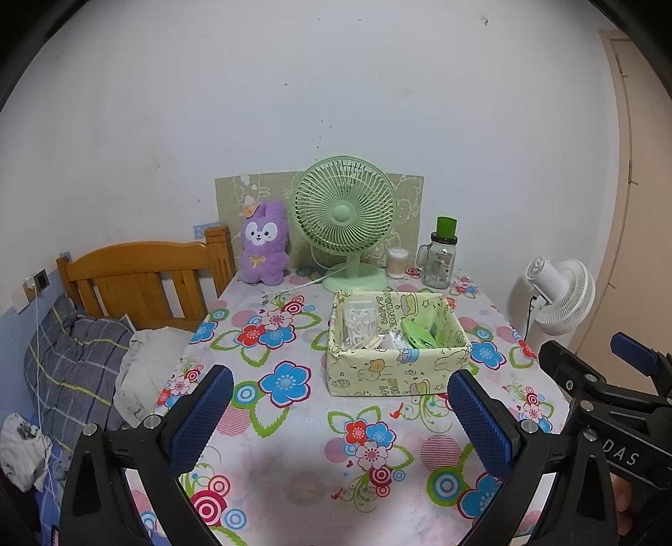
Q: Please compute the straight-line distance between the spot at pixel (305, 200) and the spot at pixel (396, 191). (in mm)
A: about 311 mm
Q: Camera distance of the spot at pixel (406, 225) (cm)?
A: about 72.5 cm
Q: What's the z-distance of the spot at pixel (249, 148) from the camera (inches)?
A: about 23.4 in
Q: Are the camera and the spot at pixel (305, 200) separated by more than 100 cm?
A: no
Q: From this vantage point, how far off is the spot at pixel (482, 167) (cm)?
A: about 63.4 cm
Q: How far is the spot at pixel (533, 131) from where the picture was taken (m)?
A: about 0.553 m
